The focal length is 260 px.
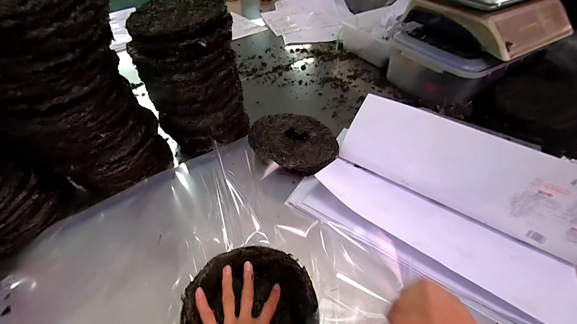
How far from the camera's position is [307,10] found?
1.331m

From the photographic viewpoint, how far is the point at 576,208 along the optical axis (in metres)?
0.461

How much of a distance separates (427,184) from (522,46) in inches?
16.23

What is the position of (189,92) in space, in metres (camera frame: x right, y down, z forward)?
(-0.203, -0.141, 0.524)

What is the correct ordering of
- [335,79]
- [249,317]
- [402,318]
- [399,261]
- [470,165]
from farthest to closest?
[335,79] > [470,165] > [399,261] > [249,317] > [402,318]

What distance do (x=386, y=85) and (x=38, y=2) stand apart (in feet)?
2.898

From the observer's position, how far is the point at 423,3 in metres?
0.752

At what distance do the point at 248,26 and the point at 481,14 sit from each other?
0.984 metres

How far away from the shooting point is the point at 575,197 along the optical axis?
45.6cm

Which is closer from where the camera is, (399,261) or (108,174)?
(399,261)

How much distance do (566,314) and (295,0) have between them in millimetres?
1525

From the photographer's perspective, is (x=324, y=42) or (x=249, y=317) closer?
(x=249, y=317)

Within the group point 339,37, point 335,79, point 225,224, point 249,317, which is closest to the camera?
point 249,317

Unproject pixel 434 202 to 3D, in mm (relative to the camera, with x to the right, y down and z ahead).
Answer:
(315, 87, 569)

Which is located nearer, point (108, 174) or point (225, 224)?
point (225, 224)

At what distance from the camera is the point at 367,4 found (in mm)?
1251

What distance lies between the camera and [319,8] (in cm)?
133.3

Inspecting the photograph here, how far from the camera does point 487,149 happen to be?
0.503 m

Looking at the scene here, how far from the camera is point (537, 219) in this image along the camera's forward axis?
493mm

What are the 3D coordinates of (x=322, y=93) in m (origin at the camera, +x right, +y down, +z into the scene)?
(0.115, -0.230, 0.878)

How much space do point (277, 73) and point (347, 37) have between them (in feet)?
1.114

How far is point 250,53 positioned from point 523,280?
1057mm

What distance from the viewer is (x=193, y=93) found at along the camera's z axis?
527mm
